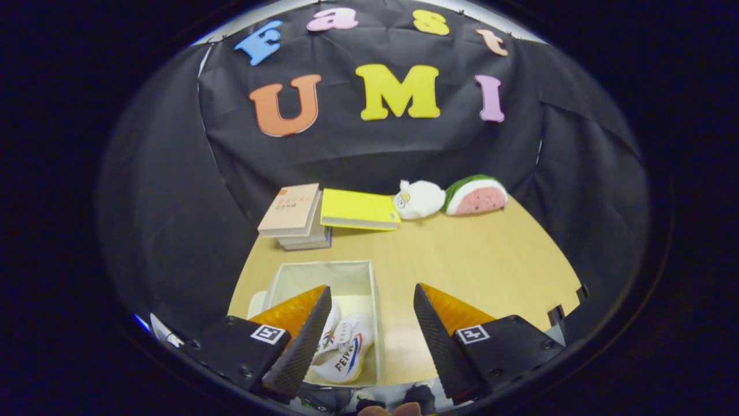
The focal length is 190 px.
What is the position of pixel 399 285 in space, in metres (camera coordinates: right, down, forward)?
(0.062, 0.209, 0.432)

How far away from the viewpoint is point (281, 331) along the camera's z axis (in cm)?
6.5

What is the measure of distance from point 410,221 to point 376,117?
0.48 meters

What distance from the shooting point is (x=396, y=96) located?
0.60 meters

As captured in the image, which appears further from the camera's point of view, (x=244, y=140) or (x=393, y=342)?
(x=244, y=140)

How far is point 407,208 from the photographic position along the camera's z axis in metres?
0.62

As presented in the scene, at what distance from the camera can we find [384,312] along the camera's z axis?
0.36m

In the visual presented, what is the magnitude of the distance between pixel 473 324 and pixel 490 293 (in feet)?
1.32

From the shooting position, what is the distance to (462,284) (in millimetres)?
400

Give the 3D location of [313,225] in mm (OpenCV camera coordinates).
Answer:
(-178, 42, 521)

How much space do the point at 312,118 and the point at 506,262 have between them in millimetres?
887

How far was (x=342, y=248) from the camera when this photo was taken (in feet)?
1.87

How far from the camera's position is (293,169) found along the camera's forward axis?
72.6 cm

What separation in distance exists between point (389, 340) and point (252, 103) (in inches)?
40.32

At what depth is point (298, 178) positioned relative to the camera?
2.480ft

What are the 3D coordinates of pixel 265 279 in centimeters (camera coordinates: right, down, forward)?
(-33.2, 23.4, 45.6)

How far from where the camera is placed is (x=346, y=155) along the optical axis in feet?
2.37

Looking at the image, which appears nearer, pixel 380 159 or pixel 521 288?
pixel 521 288

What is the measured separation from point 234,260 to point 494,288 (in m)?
1.10

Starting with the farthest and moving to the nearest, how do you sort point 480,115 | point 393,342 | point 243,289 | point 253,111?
1. point 480,115
2. point 253,111
3. point 243,289
4. point 393,342

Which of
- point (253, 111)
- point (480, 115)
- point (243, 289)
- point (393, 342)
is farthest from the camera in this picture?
point (480, 115)

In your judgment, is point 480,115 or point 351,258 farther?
point 480,115

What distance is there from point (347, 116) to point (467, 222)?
2.110 feet
